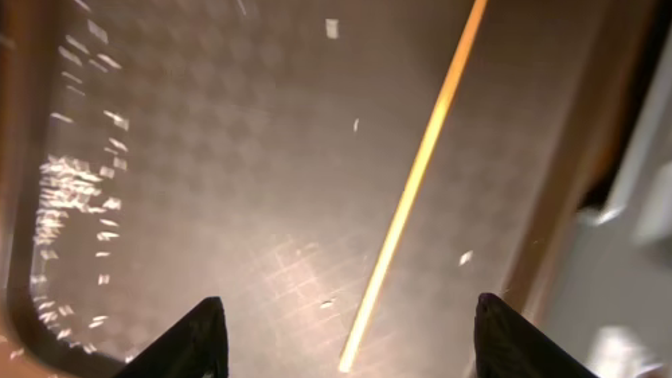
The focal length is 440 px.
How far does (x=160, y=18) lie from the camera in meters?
0.236

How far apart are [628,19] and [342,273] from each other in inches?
7.58

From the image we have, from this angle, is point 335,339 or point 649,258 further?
point 335,339

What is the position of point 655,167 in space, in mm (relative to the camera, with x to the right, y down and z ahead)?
(126, -8, 164)

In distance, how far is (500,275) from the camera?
23.2 centimetres

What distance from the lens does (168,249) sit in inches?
10.37

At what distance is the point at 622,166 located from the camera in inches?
7.29

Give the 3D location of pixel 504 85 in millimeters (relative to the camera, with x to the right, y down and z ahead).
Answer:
(85, -52, 212)

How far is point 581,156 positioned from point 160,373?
208 millimetres

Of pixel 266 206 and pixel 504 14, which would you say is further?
pixel 266 206

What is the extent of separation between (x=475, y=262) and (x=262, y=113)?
0.459 feet

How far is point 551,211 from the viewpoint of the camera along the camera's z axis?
0.713 feet

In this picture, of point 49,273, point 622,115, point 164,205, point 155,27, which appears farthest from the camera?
point 49,273

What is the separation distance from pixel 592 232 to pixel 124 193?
0.251 m

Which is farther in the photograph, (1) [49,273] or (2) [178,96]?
(1) [49,273]

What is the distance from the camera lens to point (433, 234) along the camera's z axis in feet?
0.768

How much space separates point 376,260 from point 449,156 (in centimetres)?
6.9

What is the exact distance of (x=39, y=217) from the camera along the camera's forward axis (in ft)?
0.899

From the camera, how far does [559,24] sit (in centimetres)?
20.3

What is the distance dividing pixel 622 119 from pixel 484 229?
8.5 centimetres

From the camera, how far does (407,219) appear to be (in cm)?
23.5

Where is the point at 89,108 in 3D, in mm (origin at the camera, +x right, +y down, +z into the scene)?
(-141, -46, 254)

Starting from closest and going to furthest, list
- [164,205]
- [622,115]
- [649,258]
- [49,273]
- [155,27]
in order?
[649,258] → [622,115] → [155,27] → [164,205] → [49,273]
